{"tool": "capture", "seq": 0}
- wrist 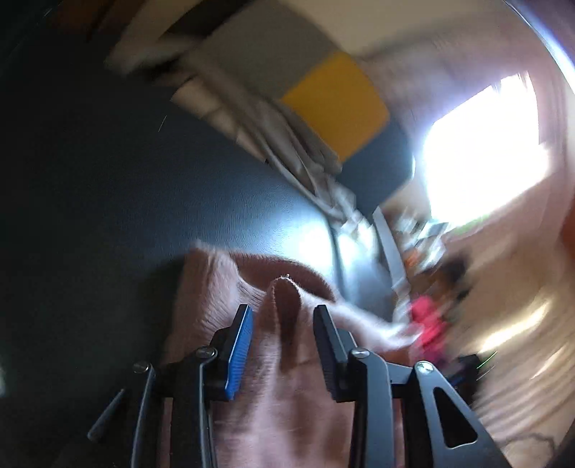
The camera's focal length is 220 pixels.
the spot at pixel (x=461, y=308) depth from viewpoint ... 2103 mm
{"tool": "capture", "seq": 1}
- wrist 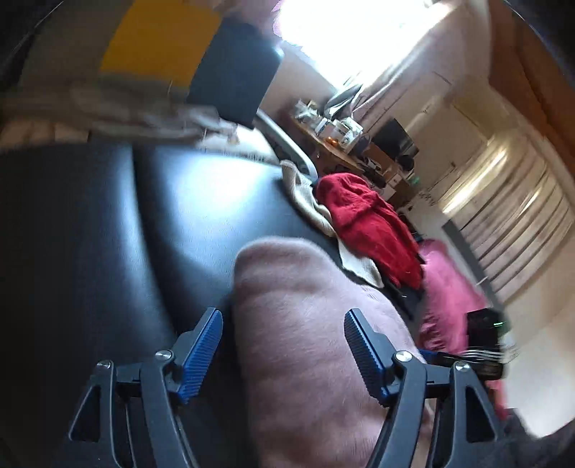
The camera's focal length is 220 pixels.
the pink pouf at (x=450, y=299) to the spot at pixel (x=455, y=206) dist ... 2057 mm
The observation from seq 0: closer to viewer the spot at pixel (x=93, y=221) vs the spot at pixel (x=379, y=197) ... The spot at pixel (x=93, y=221)
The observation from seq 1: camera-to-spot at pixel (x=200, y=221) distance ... 286 mm
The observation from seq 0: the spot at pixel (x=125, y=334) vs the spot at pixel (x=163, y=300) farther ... The spot at pixel (x=163, y=300)
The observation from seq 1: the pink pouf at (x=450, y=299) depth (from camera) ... 940 mm
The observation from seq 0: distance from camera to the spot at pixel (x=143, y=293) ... 144 mm
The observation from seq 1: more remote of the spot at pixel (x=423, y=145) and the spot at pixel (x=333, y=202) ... The spot at pixel (x=423, y=145)
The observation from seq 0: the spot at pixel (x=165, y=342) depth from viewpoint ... 137 mm
